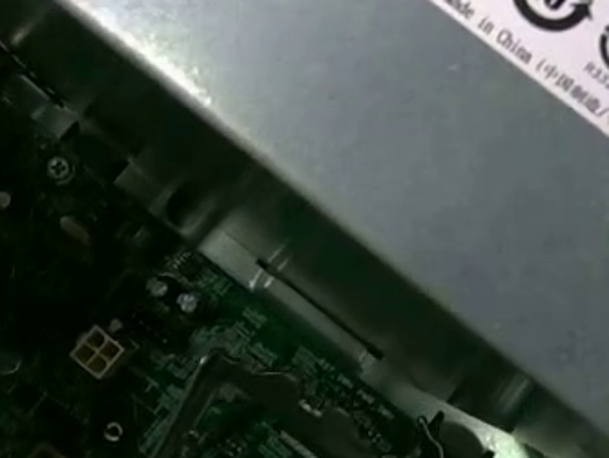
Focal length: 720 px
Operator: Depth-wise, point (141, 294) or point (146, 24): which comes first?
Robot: point (146, 24)
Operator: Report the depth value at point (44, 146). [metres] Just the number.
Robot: 0.203
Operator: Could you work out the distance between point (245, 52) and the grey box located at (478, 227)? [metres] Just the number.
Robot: 0.023
